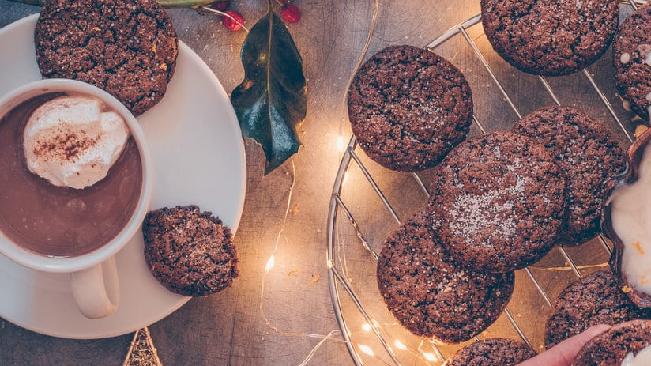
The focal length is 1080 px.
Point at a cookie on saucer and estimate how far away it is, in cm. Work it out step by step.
Pixel: (107, 41)
Endpoints: (40, 12), (173, 71)
Size in the image = √((173 - 40)² + (71 - 12)²) = 145 px
Real size ≈ 6.7 cm
Depth = focal length · real size / size in the image = 1080 · 6.7 / 145 = 49.9 cm
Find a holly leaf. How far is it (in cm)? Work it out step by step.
Pixel: (272, 91)
Endpoints: (269, 5), (273, 167)
Size in the image = √((273 - 269)² + (167 - 5)²) = 162 px
Real size ≈ 7.7 cm
Depth = focal length · real size / size in the image = 1080 · 7.7 / 162 = 51.3 cm
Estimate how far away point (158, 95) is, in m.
0.500
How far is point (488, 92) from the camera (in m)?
0.551
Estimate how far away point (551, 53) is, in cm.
51.3
